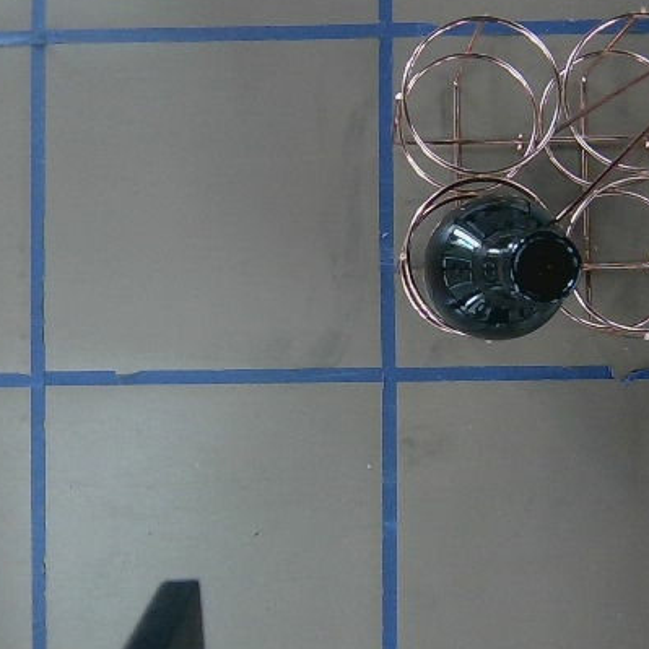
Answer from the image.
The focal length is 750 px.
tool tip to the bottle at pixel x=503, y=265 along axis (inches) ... 5
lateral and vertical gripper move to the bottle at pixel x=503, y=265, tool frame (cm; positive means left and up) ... -4, 7
